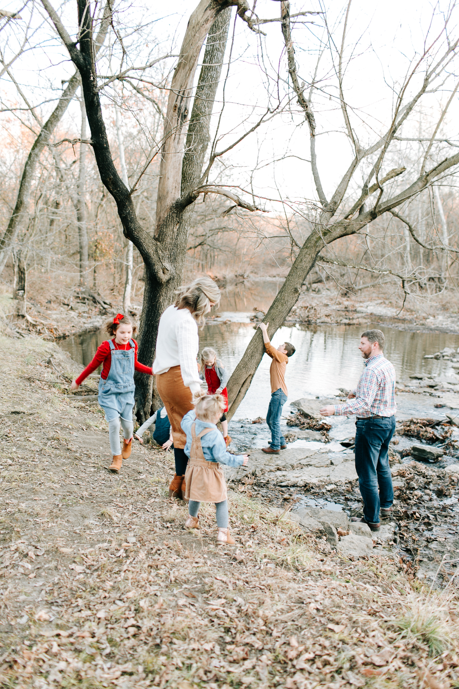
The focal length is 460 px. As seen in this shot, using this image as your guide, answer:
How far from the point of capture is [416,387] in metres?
12.9

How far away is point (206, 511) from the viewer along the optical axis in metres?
4.38

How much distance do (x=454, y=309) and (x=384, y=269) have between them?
72.2 feet

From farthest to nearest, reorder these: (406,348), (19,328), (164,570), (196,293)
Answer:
1. (406,348)
2. (19,328)
3. (196,293)
4. (164,570)

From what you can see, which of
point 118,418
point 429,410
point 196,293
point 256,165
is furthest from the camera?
point 429,410

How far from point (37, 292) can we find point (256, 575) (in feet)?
67.3

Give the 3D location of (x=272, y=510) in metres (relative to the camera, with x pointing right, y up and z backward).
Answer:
(0.48, -1.87, -5.12)

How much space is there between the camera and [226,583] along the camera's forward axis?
3.14 meters

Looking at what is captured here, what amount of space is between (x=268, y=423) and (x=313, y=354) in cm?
994

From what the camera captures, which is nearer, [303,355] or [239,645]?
[239,645]

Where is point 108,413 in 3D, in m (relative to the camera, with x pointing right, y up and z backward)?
(-1.29, -0.73, -4.83)

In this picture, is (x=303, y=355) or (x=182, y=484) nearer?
(x=182, y=484)

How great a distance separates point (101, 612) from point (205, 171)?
5062 mm

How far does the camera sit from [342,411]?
187 inches

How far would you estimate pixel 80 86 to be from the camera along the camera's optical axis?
36.6 ft

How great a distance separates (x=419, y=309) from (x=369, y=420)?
22757 millimetres

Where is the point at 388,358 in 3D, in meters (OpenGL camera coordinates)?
(5.85, -0.52, -16.75)

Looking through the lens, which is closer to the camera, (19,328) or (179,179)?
(179,179)

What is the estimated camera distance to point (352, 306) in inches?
1186

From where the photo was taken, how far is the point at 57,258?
66.7ft

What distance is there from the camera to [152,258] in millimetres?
6445

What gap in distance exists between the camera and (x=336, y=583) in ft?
10.9

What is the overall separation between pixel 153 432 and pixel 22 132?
75.8 feet
